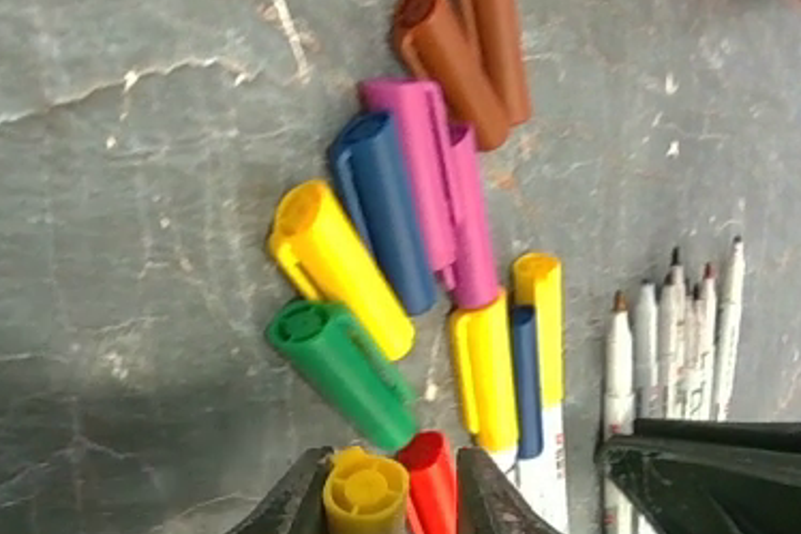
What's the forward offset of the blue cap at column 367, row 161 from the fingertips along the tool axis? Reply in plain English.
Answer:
Around 1.9 inches to go.
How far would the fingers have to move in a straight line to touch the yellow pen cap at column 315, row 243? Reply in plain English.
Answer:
roughly 1.6 inches
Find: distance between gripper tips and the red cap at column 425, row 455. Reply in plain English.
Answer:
The red cap at column 425, row 455 is 1.5 inches away.
